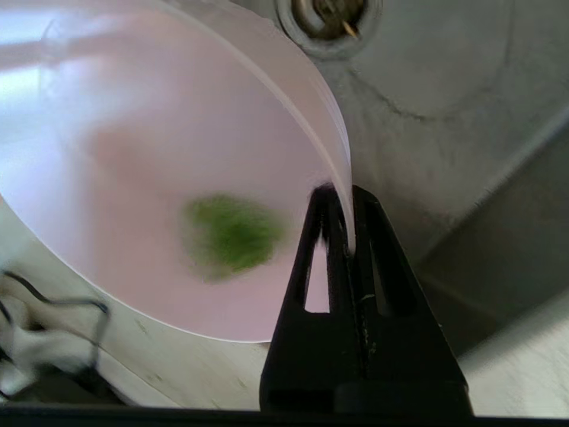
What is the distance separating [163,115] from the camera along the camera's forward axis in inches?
6.08

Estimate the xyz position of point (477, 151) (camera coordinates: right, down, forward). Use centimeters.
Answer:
(21.2, -6.8, 40.4)

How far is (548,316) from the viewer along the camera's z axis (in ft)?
0.79

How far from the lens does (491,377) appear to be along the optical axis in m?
0.28

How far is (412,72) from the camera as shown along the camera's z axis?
40.5 centimetres

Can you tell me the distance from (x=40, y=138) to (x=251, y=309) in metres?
0.10

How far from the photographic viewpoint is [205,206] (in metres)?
0.18

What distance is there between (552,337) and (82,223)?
0.28 meters

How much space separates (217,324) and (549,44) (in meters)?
0.38

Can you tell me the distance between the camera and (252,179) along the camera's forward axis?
16.6 cm

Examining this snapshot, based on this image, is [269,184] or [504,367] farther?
[504,367]

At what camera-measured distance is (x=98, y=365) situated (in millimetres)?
542

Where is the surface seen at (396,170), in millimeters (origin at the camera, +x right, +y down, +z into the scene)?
(140, -53, 465)

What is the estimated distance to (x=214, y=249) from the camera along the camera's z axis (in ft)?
0.58

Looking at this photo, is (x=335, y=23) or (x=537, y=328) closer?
(x=537, y=328)

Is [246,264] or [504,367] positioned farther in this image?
[504,367]

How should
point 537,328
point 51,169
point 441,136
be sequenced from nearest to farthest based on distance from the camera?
point 51,169
point 537,328
point 441,136

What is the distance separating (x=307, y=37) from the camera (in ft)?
1.47

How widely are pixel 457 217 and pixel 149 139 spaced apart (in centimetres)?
39.5

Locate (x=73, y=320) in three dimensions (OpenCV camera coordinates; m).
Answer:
(-0.284, 0.144, 0.530)

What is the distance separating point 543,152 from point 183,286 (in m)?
0.36

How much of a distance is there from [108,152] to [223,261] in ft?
0.22

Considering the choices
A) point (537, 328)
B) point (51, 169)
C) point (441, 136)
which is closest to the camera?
point (51, 169)
